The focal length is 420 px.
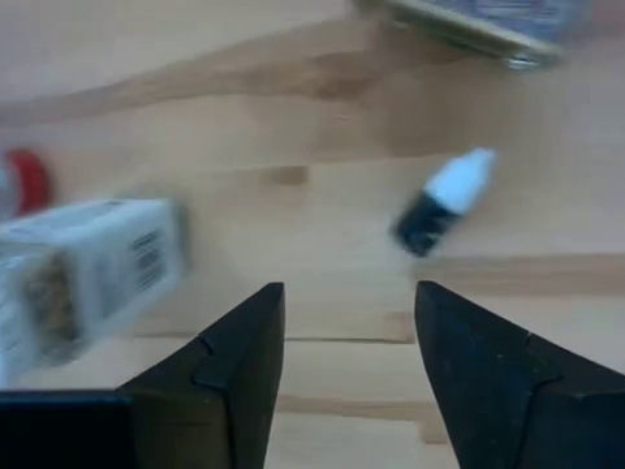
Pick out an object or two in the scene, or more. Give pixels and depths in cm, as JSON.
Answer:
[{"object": "white cap", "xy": [461, 179], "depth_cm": 15.8}]

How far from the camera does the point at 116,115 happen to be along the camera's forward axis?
0.202 m

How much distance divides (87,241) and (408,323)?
0.451ft

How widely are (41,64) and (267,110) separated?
117mm

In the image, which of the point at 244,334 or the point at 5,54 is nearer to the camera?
the point at 244,334

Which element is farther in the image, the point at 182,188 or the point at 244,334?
the point at 182,188

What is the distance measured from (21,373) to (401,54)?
16.9 centimetres

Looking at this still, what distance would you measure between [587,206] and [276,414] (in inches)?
7.14

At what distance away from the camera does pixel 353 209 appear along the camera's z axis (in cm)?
18.7

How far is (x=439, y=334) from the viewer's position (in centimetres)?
9.2

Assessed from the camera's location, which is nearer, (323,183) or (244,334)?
(244,334)

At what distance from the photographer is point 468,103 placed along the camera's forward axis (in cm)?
16.4

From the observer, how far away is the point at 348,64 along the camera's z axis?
6.71 inches

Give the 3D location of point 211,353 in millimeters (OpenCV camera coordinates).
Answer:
(-16, 19, 68)

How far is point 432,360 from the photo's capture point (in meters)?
0.096

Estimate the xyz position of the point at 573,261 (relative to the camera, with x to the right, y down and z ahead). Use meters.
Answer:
(0.107, 0.011, 0.170)

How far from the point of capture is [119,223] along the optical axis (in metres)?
0.163

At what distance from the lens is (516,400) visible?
65 millimetres
